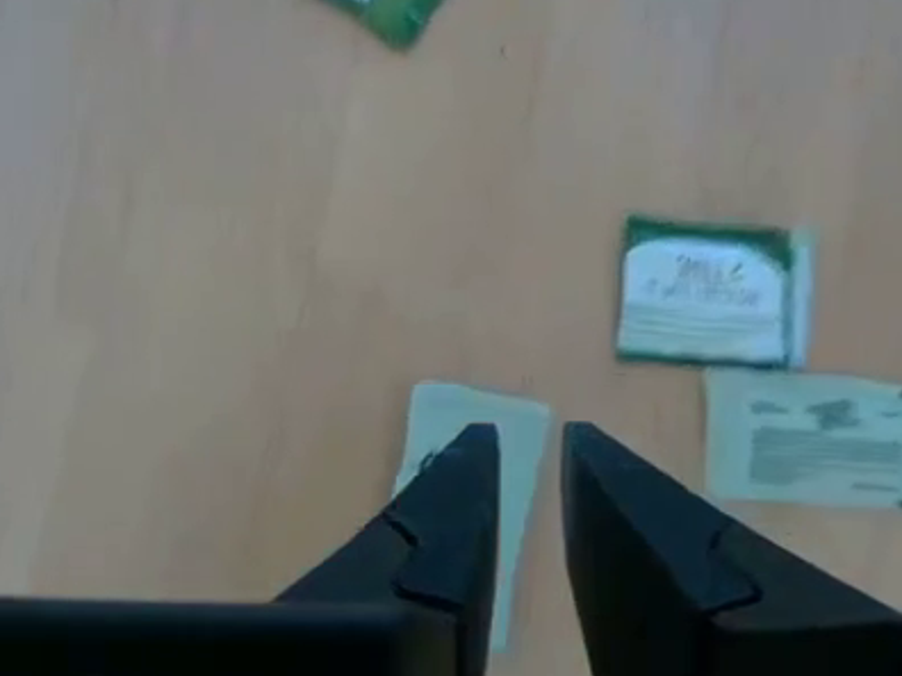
What is the maximum extent of the green packet at (714, 276)? -> The overall length of the green packet at (714, 276) works out to 5.2 cm.
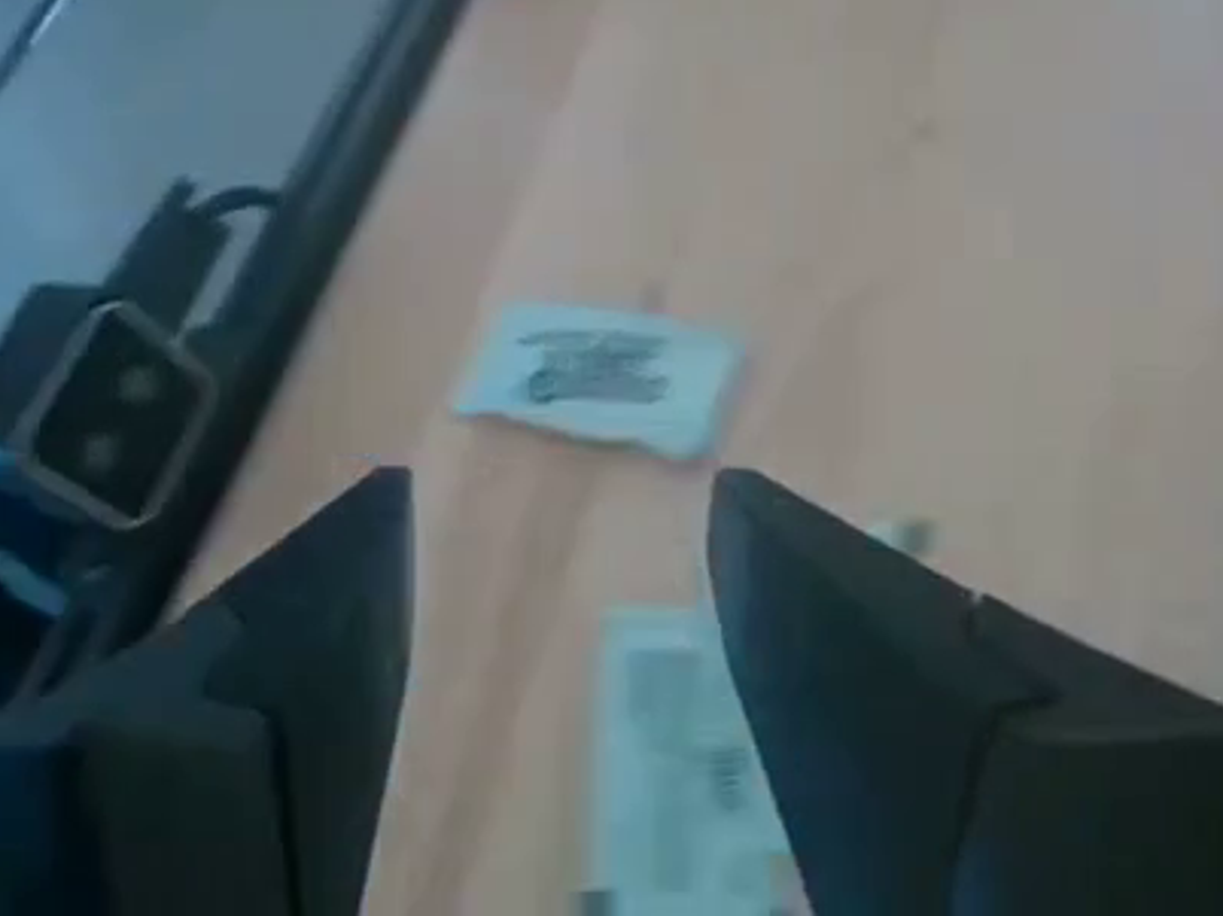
What is the maximum extent of the pale green packet at (616, 378)? -> The overall length of the pale green packet at (616, 378) works out to 6.1 cm.
